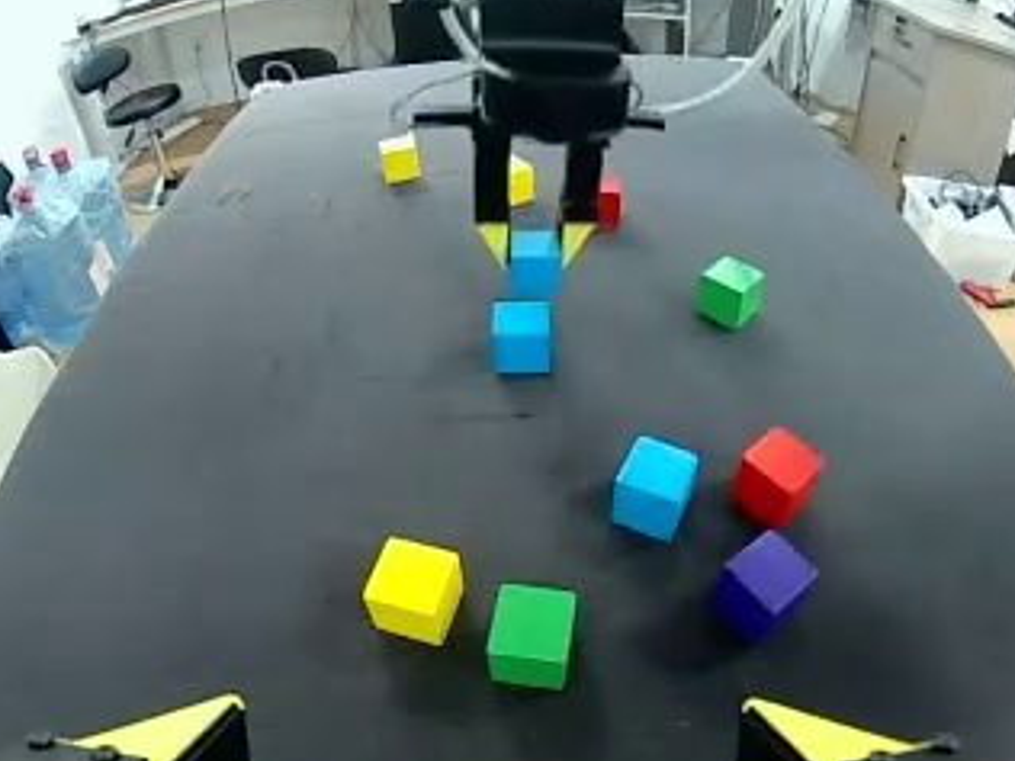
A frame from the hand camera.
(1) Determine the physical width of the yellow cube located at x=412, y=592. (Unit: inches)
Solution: Best guess: 1.4 inches.
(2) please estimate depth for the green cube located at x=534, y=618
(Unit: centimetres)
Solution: I'd say 25.0 centimetres.
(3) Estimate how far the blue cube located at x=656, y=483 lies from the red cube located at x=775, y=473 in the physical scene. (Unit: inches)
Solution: Approximately 2.2 inches.
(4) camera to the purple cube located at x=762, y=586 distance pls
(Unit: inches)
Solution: Estimated at 9.8 inches.
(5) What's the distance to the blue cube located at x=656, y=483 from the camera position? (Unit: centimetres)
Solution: The blue cube located at x=656, y=483 sits about 28.7 centimetres away.
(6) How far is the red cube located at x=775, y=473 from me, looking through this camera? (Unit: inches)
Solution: I'd say 11.2 inches.
